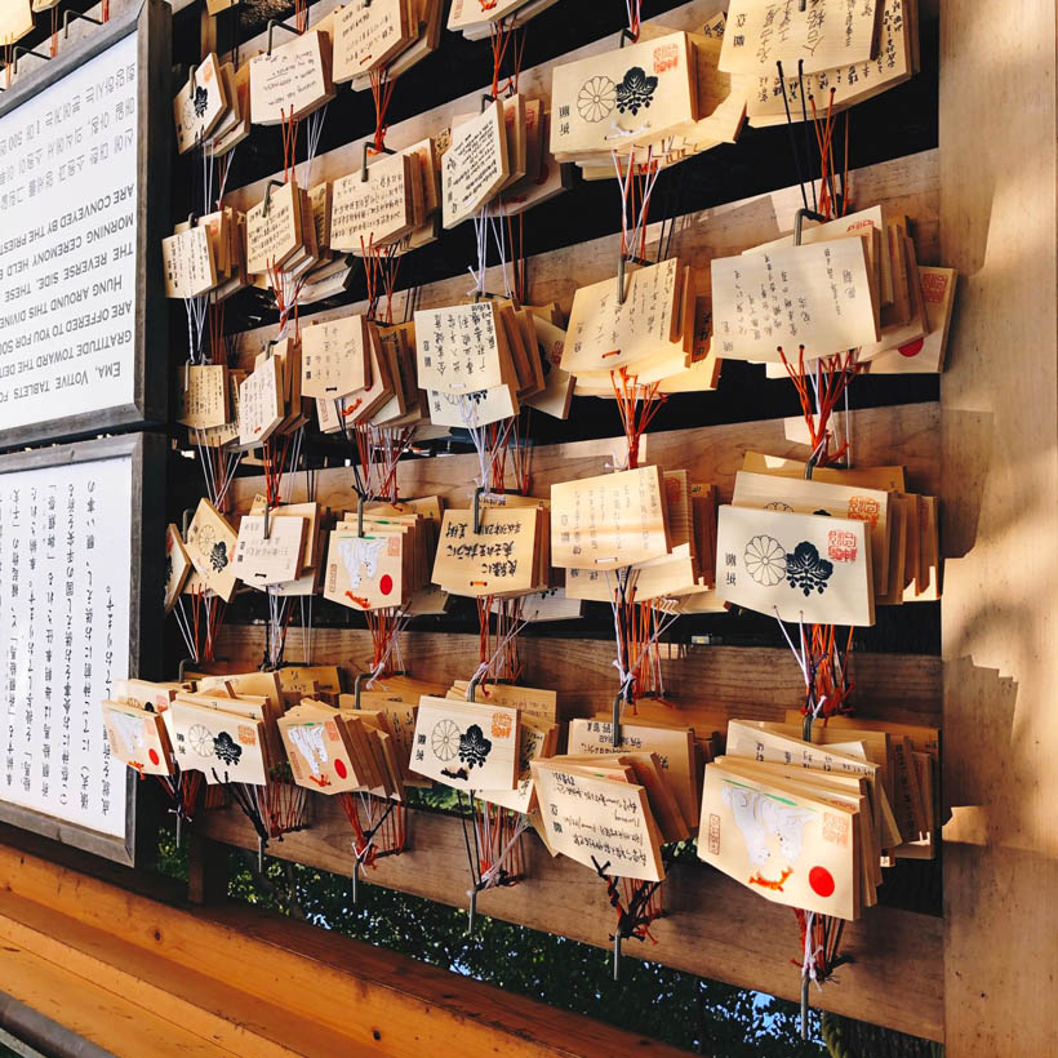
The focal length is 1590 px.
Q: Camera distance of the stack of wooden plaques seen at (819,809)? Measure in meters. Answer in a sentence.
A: It's 1.18 metres away.
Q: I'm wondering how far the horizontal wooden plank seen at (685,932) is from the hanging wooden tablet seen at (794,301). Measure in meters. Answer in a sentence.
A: It's about 0.56 metres.
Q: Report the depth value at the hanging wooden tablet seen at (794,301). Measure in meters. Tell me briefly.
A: Estimated at 1.25 metres.
